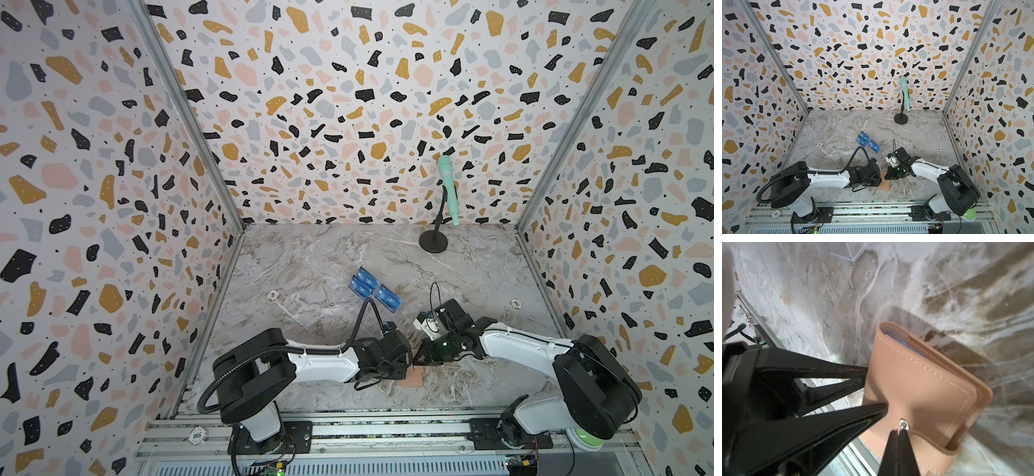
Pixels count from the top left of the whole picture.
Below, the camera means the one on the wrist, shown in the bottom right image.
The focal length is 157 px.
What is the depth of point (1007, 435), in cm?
8.4
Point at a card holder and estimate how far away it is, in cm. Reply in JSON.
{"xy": [922, 384], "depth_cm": 9.0}
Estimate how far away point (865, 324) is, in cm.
13.7
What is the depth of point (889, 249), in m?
0.10
